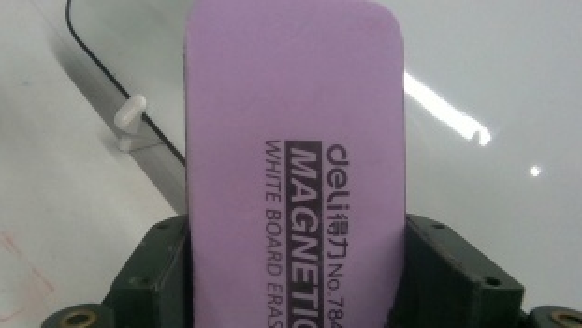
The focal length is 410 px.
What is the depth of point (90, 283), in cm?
18.8
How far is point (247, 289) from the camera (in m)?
0.086
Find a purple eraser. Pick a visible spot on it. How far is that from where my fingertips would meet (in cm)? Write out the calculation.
Where the fingertips would meet: at (291, 246), depth ≈ 11.2 cm
Purple eraser: at (294, 59), depth ≈ 8.5 cm
Forward = object depth - fingertip depth = 8.5 - 11.2 = -2.7 cm
Right of the fingertips ≈ -0.1 cm
Down from the fingertips ≈ -4.1 cm
Straight-line distance = sqrt(forward^2 + right^2 + down^2) = sqrt((-2.7)^2 + (-0.1)^2 + (-4.1)^2) = 4.9 cm
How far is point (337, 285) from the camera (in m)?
0.088
